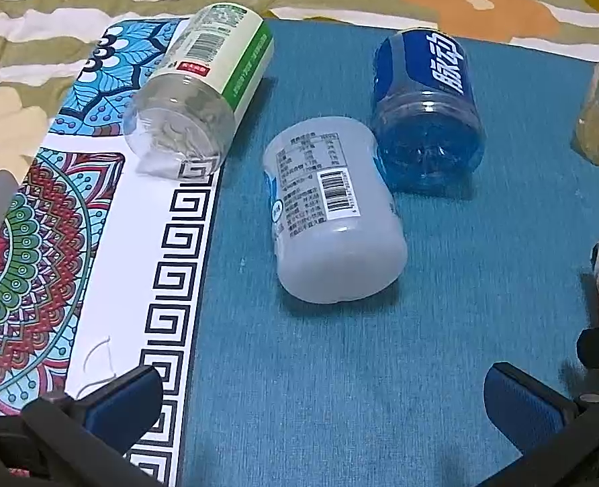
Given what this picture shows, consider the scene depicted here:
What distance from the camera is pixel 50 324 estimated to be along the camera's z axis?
234mm

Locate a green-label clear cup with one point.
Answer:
(207, 84)

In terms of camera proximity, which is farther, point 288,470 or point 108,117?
point 108,117

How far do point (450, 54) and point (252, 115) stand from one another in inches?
5.18

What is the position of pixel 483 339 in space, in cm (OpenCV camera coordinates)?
(9.2, 4.8, 23.6)

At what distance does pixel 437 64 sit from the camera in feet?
0.863

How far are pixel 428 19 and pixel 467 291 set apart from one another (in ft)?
1.979

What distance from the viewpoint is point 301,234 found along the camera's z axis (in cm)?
20.9

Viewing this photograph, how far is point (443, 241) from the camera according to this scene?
26.7cm

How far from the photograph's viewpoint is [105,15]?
2.362 feet

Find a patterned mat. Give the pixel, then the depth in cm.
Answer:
(24, 272), 24.6 cm

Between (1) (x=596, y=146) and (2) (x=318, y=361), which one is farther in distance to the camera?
(1) (x=596, y=146)

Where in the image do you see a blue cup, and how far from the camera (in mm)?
[428, 112], 246 mm

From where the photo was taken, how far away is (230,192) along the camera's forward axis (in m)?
0.284

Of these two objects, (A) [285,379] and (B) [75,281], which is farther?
(B) [75,281]

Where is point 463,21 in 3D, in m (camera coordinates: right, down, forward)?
(0.256, -0.353, 0.709)

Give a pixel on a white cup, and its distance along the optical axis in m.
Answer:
[330,210], 0.207 m

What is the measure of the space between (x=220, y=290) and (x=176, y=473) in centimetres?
9.3

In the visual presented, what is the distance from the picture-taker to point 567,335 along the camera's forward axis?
0.236 m

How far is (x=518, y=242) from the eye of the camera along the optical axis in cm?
26.8

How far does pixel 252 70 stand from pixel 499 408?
0.236 m

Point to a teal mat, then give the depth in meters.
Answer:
(333,393), 0.221 meters
